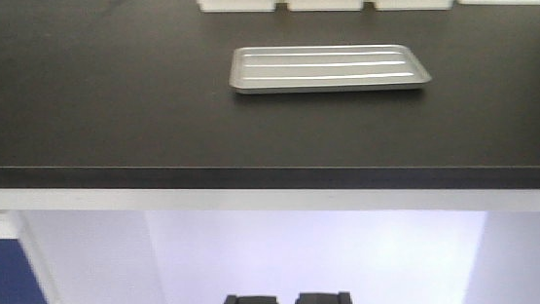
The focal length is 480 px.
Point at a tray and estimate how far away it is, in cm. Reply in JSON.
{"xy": [328, 68], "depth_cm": 61.9}
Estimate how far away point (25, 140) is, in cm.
47.7
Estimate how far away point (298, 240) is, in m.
1.022
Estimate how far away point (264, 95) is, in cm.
56.4
